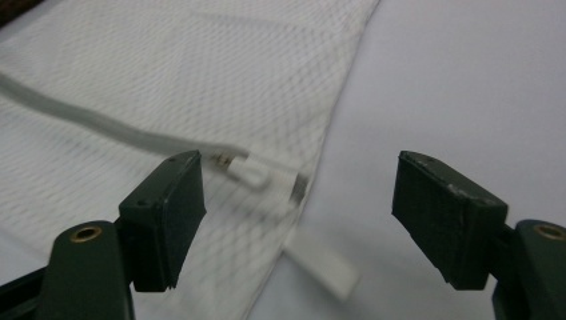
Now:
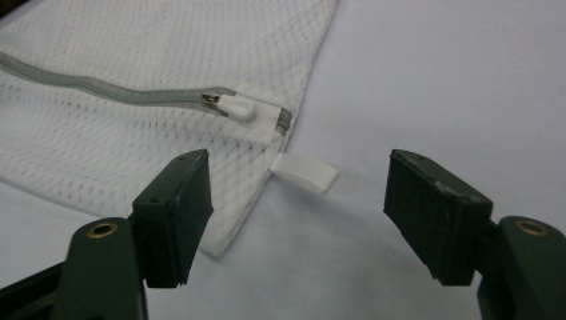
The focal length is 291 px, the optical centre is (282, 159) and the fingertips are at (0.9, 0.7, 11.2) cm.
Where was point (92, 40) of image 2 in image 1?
[96, 64]
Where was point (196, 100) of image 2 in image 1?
[206, 157]
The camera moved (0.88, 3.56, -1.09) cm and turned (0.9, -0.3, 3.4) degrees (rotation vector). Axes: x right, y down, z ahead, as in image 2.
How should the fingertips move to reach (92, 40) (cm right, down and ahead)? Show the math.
In image 1: (96, 64)
Lens distortion: small
Corrected for the turn = (96, 64) rotated by (-0.9, 0.3, -3.4) degrees = (94, 80)
Parallax in y = 80 - 40 = 40 px
Pixels from centre = 80 - 159 = -79 px
Depth = (focal length * move down - pixels from centre * move ahead) / parallax = (291 * 3.56 - (-79) * (-1.09)) / 40 = (1035.96 - 86.11) / 40 = 949.85 / 40 = 23.7 cm
Right of the camera ≈ -15.6 cm
Down from the camera ≈ -9.8 cm
Offset = (right, down, depth) - fingertips = (-15.6, -9.8, 23.7) - (0.9, 0.7, 11.2) = (-16.5, -10.5, 12.5) cm
Between the fingers? no
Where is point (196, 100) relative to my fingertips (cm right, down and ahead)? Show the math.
In image 1: (206, 157)
Lens distortion: small
Corrected for the turn = (206, 157) rotated by (-0.9, 0.3, -3.4) degrees = (208, 166)
Parallax in y = 166 - 100 = 66 px
Pixels from centre = 166 - 159 = 7 px
Depth = (focal length * move down - pixels from centre * move ahead) / parallax = (291 * 3.56 - 7 * (-1.09)) / 66 = (1035.96 - (-7.63)) / 66 = 1043.59 / 66 = 15.8 cm
Right of the camera = (x - centre x) * depth / focal length = (196 - 282) * 15.8 / 291 = -4.7 cm
Down from the camera = (y - centre y) * depth / focal length = (100 - 159) * 15.8 / 291 = -3.2 cm
Offset = (right, down, depth) - fingertips = (-4.7, -3.2, 15.8) - (0.9, 0.7, 11.2) = (-5.6, -3.9, 4.6) cm
Between the fingers? no
